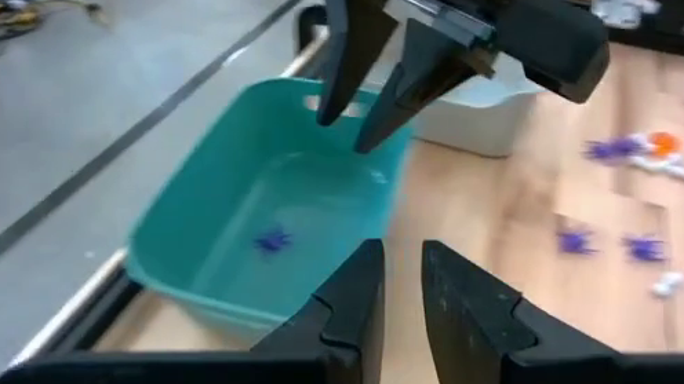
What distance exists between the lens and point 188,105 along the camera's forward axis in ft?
6.196

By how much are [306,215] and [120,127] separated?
66.87 inches

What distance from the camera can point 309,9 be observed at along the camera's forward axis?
0.549 metres

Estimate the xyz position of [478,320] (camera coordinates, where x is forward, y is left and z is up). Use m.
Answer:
(0.068, -0.021, -0.020)

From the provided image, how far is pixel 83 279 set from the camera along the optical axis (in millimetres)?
1361

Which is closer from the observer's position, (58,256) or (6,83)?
(58,256)

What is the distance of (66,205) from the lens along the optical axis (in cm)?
155.5

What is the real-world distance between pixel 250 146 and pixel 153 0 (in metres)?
2.568

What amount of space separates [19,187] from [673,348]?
1.909 meters

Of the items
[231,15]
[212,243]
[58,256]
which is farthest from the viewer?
[231,15]

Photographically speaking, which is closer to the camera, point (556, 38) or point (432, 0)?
point (556, 38)

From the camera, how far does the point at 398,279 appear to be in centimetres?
33.3

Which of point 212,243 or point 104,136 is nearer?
point 212,243

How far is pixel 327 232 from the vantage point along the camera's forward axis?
0.360 m

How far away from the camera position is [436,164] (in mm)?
412

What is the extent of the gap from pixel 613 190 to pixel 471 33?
0.279m

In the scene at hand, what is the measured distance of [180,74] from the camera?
2.031 metres

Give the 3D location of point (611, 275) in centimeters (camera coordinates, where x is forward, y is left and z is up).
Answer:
(32.8, -20.4, -6.4)

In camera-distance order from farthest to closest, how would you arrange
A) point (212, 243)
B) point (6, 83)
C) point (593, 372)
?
point (6, 83) > point (212, 243) > point (593, 372)

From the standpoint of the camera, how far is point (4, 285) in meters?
1.360

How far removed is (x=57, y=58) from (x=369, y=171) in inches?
91.44

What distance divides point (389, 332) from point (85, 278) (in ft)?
4.366

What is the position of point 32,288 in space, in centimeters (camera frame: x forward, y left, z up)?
(134.9, 90.5, -28.2)
